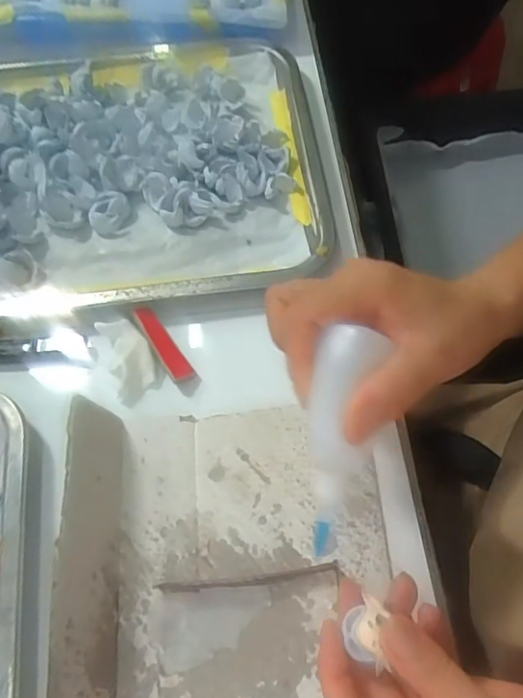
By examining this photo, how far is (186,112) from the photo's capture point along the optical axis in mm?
496

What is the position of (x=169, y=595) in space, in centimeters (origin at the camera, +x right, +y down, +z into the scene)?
(-5.1, 13.8, 29.6)

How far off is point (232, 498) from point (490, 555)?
0.152m

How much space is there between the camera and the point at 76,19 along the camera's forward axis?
55.1 centimetres

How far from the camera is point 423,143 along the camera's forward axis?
0.781m

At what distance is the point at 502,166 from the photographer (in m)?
0.808

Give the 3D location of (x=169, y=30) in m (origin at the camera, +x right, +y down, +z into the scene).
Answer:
(-0.077, -0.276, 0.538)

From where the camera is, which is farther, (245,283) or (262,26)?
(262,26)

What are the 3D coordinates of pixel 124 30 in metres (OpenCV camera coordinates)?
(-0.118, -0.279, 0.548)

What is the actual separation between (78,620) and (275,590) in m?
0.102

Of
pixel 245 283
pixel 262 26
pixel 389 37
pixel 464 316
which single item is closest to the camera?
pixel 464 316

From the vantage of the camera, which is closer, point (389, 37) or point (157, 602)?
point (157, 602)

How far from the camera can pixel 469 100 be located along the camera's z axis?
2.505 feet

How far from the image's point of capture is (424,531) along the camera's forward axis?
0.320 metres

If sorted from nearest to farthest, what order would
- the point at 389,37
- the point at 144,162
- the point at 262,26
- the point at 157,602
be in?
the point at 157,602, the point at 144,162, the point at 262,26, the point at 389,37

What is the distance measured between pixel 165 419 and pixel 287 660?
0.164 m

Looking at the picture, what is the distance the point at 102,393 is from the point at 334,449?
0.634ft

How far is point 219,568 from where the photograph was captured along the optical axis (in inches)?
12.09

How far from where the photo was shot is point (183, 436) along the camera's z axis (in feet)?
1.153

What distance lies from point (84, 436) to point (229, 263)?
17.5 cm

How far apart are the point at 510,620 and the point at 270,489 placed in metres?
0.152

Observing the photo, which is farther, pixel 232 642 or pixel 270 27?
pixel 270 27

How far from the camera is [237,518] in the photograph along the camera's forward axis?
321 millimetres
